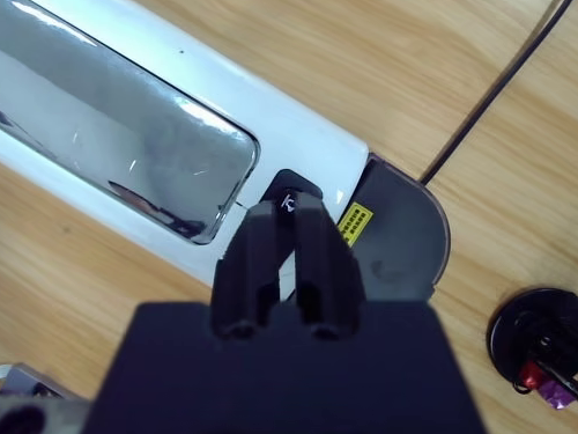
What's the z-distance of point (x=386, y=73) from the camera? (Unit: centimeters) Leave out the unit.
34
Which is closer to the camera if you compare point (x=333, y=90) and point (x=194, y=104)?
point (x=194, y=104)
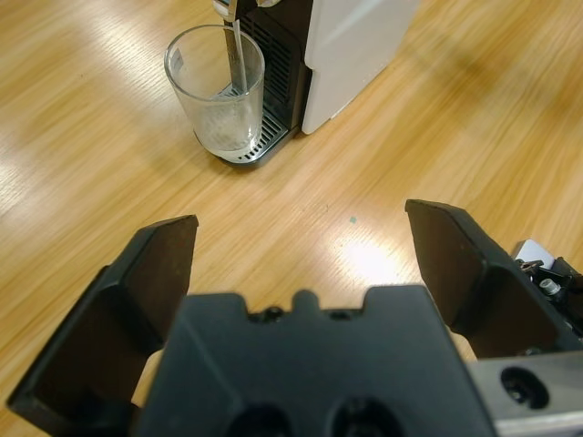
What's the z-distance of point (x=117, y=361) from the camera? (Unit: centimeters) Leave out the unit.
7
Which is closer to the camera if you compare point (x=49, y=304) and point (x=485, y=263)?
point (x=485, y=263)
